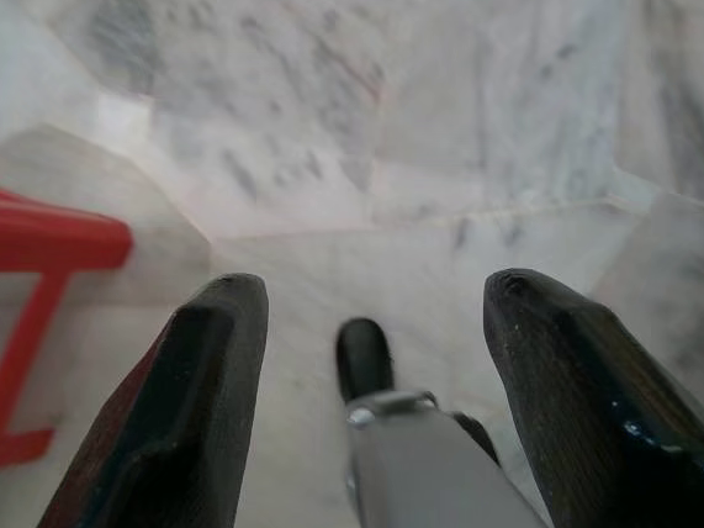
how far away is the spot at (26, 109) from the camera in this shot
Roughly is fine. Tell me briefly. The depth at the spot at (26, 109) is 708 millimeters.
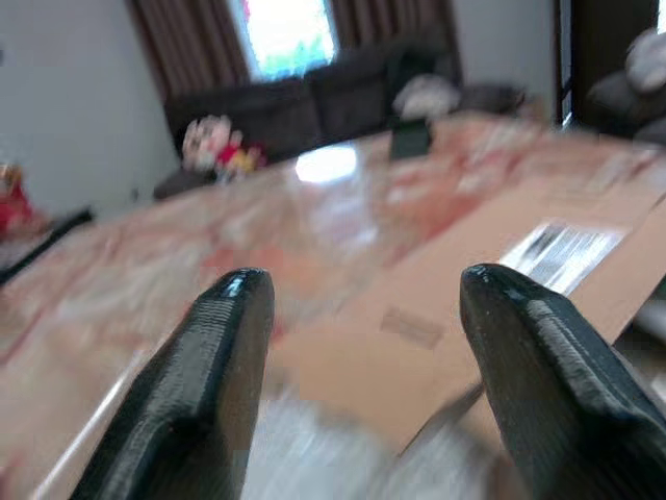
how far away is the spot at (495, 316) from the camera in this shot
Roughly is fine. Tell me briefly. The depth at the spot at (495, 316) is 83 millimeters.
